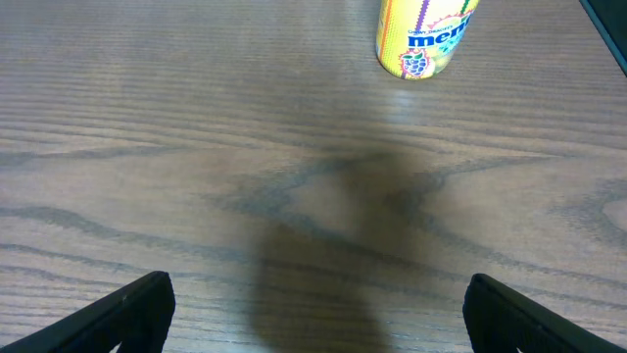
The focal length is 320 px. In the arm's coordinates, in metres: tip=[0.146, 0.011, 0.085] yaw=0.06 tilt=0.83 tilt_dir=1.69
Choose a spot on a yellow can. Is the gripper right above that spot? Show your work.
Yellow can: pixel (421, 35)
Where the gripper would land: (322, 294)
Gap right in the image ~ 0.061 m
Gap up in the image ~ 0.149 m
Image right, in the arm's axes = (cos(yaw), sin(yaw)) = (cos(0.06), sin(0.06)) = (0.998, 0.060)
Image up, in the arm's axes = (-sin(yaw), cos(yaw)) = (-0.060, 0.998)
Move = gap right * image right + gap up * image up = 0.061 * (0.998, 0.060) + 0.149 * (-0.060, 0.998) = (0.052, 0.152) m
Target = tip + move = (0.146, 0.011) + (0.052, 0.152) = (0.198, 0.163) m
Distance to move = sqrt(0.052**2 + 0.152**2) = 0.161 m
Lined up (within 0.02 m)? 0.161 >= 0.02, so no
